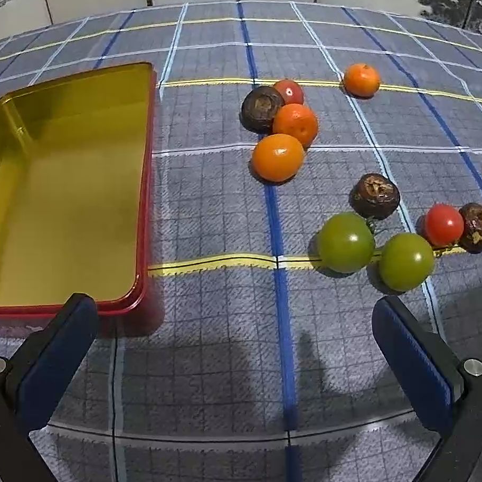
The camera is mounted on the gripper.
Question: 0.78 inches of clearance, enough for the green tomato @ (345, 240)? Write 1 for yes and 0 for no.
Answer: 0

